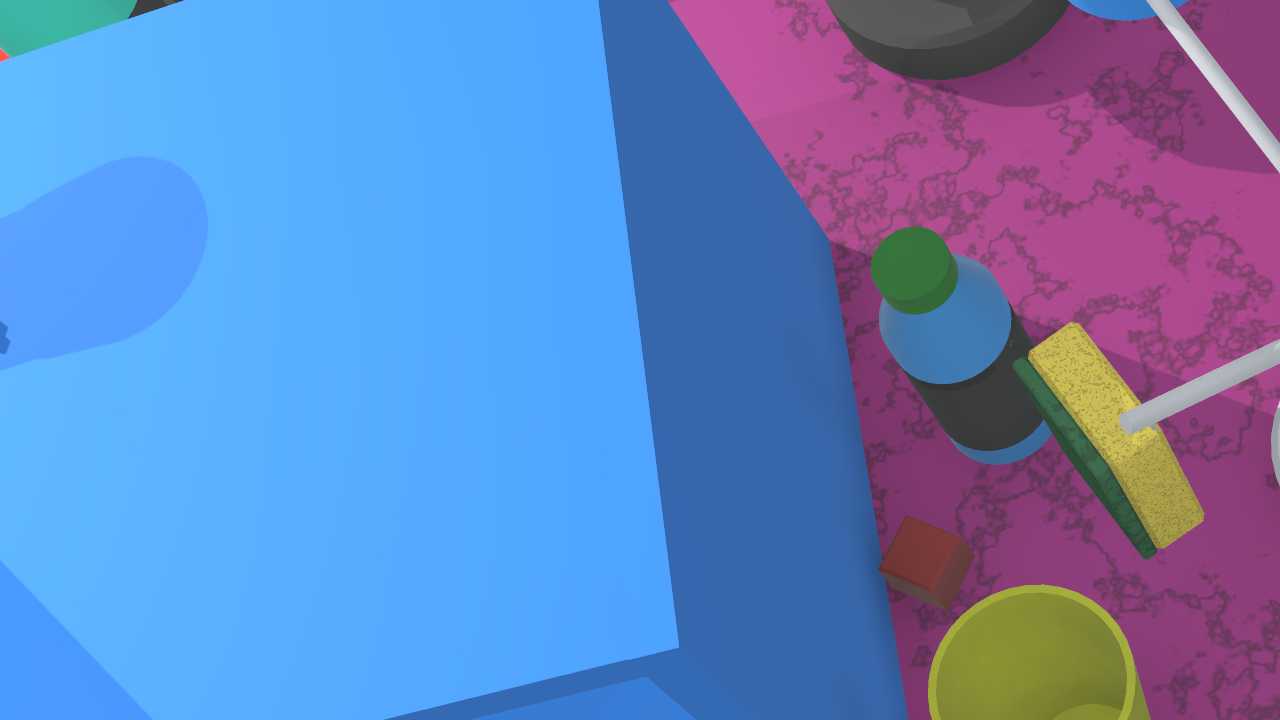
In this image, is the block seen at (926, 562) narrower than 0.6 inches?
no
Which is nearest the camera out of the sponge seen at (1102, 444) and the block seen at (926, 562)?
the sponge
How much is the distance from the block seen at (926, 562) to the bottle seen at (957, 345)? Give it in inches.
4 inches
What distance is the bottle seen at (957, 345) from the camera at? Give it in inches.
40 inches
